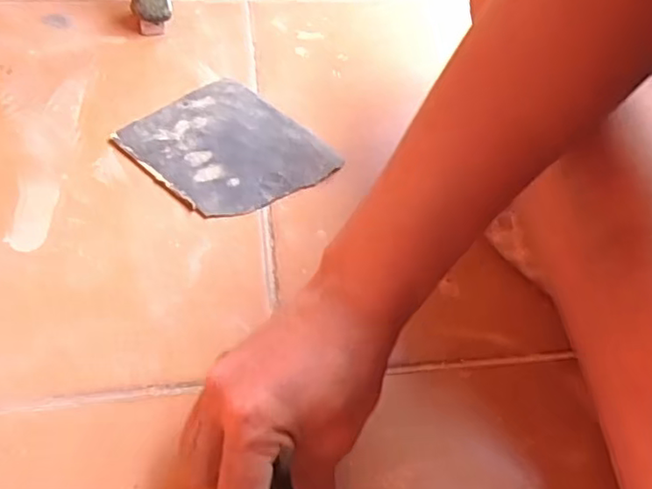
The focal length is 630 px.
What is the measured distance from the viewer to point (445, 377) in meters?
0.379

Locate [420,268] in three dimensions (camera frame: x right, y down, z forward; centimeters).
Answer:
(4.3, 1.1, 28.6)

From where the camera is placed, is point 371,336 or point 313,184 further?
point 313,184

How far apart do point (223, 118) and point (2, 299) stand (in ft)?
0.687

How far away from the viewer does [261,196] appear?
0.459 m

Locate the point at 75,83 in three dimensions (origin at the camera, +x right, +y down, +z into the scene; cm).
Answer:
(-20.8, -13.3, 52.7)

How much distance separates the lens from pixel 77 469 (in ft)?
1.100

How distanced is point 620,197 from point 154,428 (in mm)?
271

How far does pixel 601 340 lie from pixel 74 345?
298mm

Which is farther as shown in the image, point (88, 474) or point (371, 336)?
point (88, 474)

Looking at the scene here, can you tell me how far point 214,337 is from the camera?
1.267 feet

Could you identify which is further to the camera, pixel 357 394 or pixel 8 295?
pixel 8 295

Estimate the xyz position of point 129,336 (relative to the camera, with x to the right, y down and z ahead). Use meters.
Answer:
(-0.119, 0.055, 0.384)

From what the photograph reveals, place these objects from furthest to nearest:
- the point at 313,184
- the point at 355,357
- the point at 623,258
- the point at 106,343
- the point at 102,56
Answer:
the point at 102,56
the point at 313,184
the point at 106,343
the point at 623,258
the point at 355,357

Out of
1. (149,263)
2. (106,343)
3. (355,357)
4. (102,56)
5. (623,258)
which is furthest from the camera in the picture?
(102,56)

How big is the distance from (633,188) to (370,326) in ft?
0.469

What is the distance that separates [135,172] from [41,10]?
0.801ft

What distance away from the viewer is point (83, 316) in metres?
0.391

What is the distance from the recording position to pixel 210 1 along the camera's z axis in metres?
0.620

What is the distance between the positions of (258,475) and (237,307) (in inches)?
5.78

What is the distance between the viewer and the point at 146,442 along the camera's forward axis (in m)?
0.345

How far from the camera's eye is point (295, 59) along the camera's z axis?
0.563m

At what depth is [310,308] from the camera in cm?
29.5
